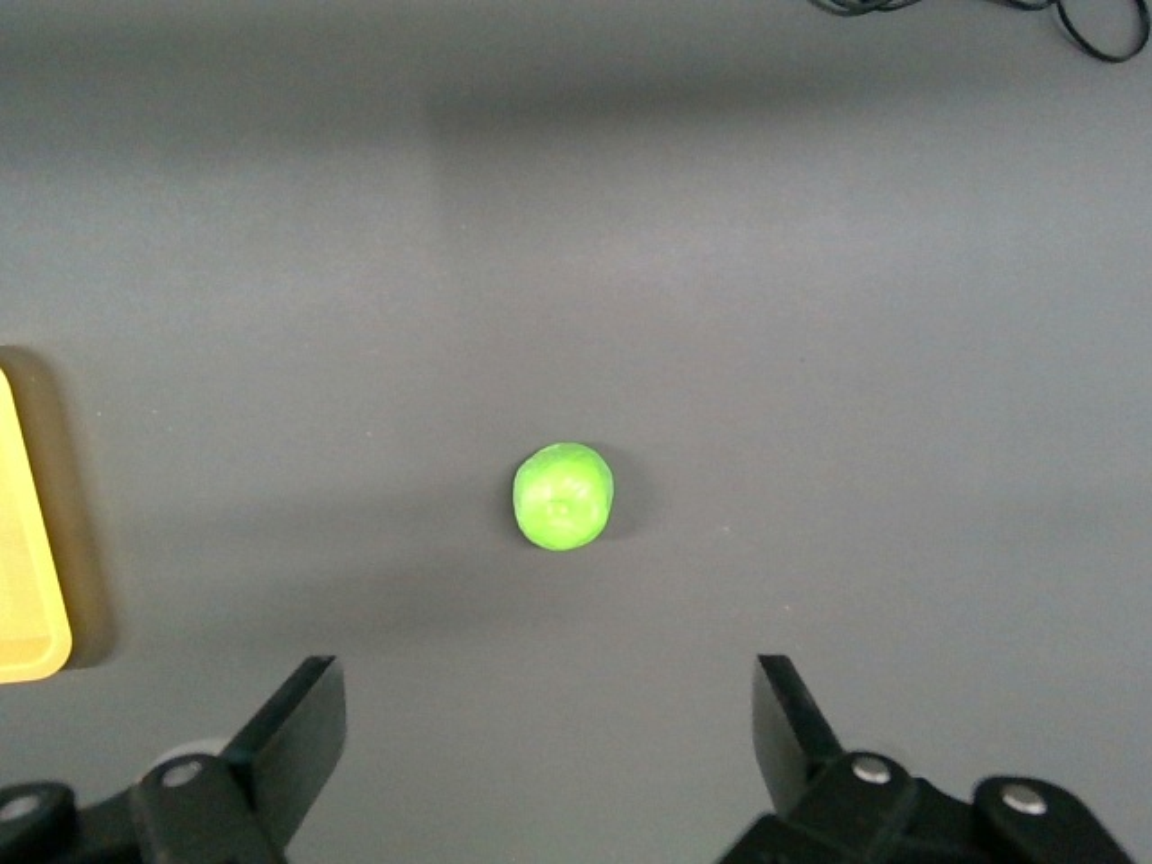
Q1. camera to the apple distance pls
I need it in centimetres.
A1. It's roughly 47.7 cm from the lens.

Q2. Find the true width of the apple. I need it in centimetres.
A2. 7.1 cm

